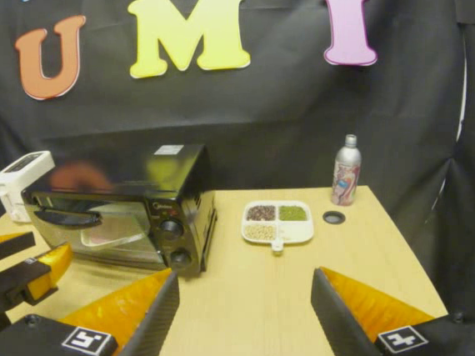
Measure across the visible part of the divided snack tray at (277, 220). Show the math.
Physical span: about 15.9 cm
Opposite edges: (241, 226), (312, 226)
Span in pixels = 312 - 241 = 71 px
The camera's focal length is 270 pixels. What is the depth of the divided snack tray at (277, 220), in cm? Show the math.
Distance from the camera = focal length * physical span / span in pixels = 270 * 15.9 / 71 = 60.5 cm
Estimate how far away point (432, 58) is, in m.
0.638
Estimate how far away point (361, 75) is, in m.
0.699
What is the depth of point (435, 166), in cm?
79.0
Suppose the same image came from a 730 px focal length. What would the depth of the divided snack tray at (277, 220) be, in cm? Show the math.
Distance from the camera = focal length * physical span / span in pixels = 730 * 15.9 / 71 = 163.5 cm
